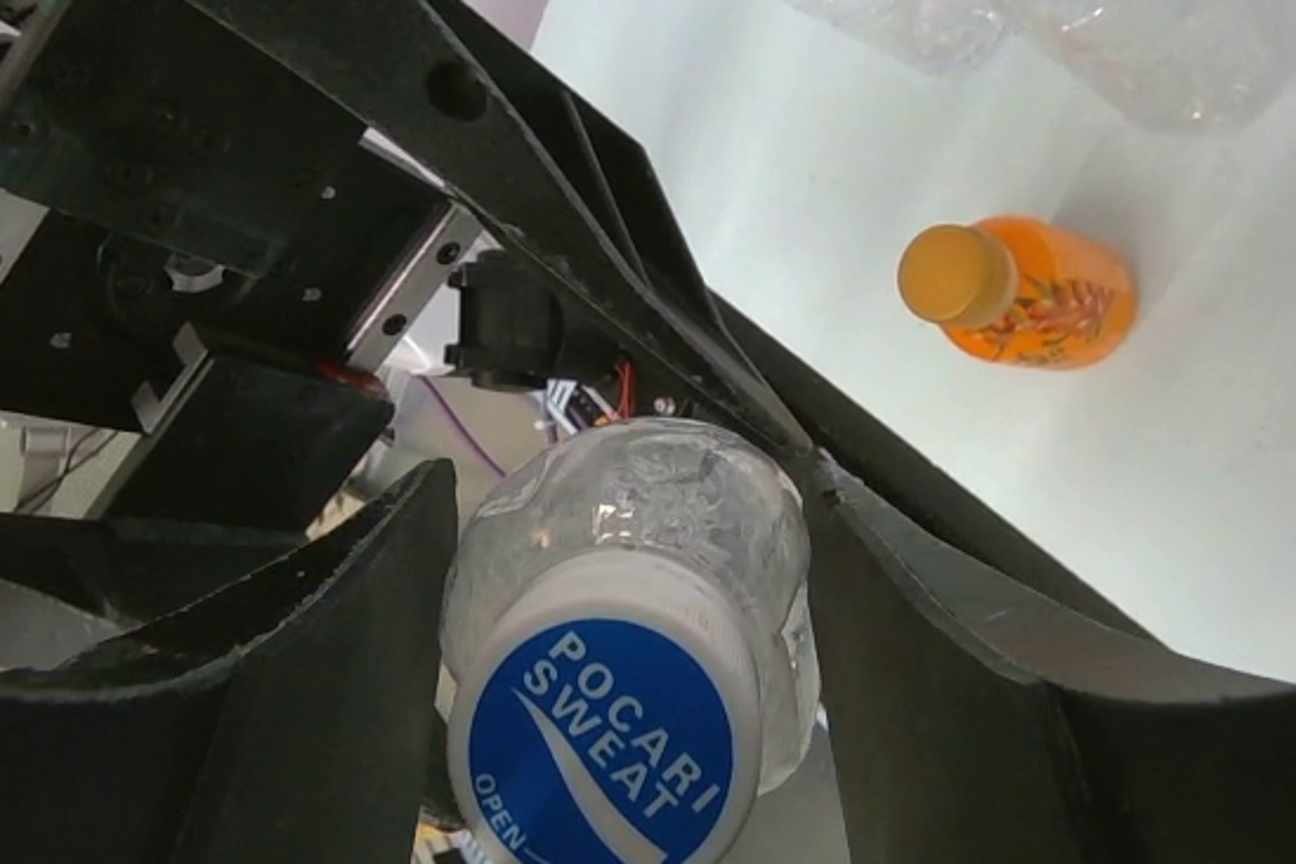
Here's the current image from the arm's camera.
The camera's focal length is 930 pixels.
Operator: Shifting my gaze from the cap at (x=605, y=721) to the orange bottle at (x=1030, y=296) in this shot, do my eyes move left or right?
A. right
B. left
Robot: A
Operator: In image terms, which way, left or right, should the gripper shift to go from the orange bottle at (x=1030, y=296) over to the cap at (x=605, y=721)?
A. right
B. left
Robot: B
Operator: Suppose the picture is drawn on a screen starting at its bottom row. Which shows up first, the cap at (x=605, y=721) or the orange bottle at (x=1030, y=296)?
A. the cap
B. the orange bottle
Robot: A
